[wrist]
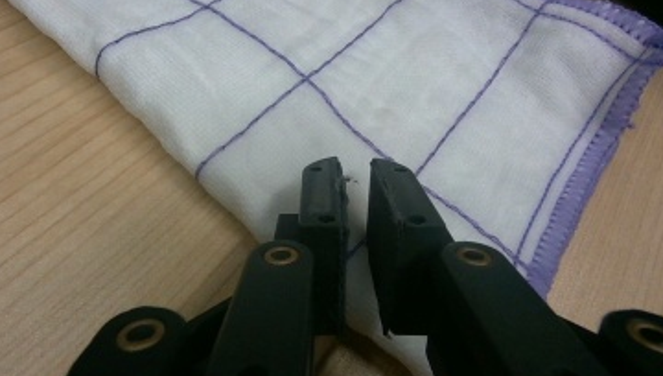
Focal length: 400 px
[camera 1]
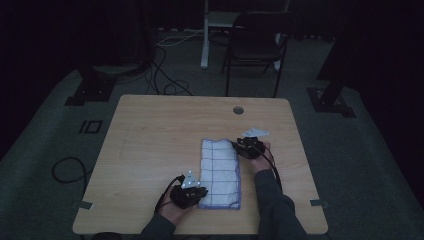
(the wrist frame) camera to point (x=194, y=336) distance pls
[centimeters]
~6.0 cm
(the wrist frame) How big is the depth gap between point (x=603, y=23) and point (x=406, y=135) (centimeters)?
~2.5 cm
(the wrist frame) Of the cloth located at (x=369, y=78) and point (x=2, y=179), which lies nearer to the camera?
point (x=2, y=179)
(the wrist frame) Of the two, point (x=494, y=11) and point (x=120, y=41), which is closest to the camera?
point (x=120, y=41)
